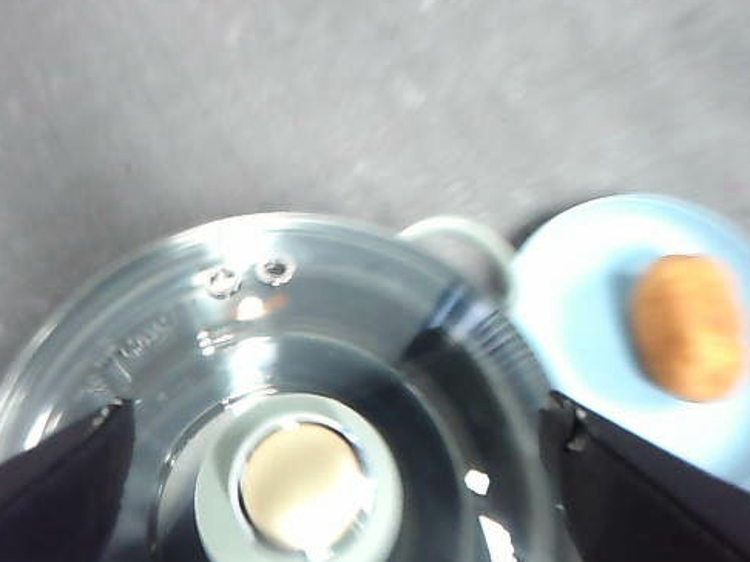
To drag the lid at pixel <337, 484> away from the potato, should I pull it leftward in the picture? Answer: yes
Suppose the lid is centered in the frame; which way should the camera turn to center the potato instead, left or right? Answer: right
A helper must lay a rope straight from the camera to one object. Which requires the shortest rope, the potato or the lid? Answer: the lid
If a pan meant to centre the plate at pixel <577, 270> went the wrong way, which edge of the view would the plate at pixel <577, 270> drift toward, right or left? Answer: right
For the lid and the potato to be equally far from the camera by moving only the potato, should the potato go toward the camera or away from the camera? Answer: toward the camera
